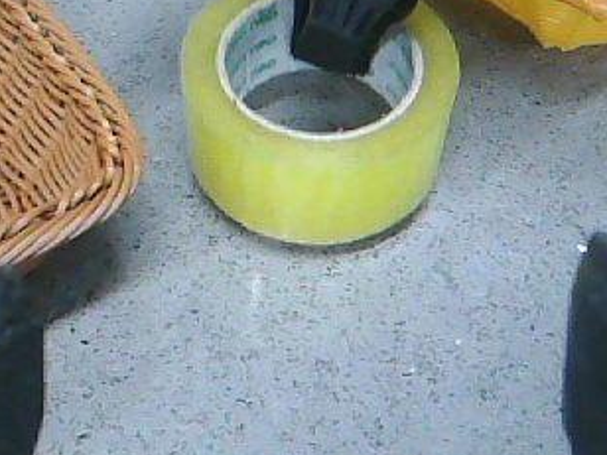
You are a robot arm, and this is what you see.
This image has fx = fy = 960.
Distance of point (269,272) relative to point (225,327)?
(1) 0.7 in
(2) 2.2 in
(3) 1.2 in
(4) 0.4 in
Answer: (3) 1.2 in
At what distance from the camera does point (176,264) appear?
(1) 15.4 in
(2) 7.2 in
Answer: (1) 15.4 in
What's the depth to point (22,192)?
(1) 15.4 in
(2) 26.7 in
Answer: (1) 15.4 in
Can you tell how far point (306,333) is from the camera?
(1) 14.7 in
(2) 7.3 in
(3) 3.6 in
(4) 1.8 in
Answer: (1) 14.7 in
If I'm looking through this camera, how far away is point (269,272)?
(1) 32.7 in
(2) 15.4 in
Answer: (2) 15.4 in
What distance is point (205,227) from the camera at?
(1) 34.2 in
(2) 10.9 in
(3) 23.3 in
(4) 15.9 in
Answer: (4) 15.9 in
How far into the scene is point (56,182), counting from the camera?
(1) 14.9 in
(2) 25.0 in
(3) 8.8 in
Answer: (1) 14.9 in
How far is it from point (205,227) over to point (56,182)?
(1) 1.4 in
(2) 2.5 in
Answer: (2) 2.5 in
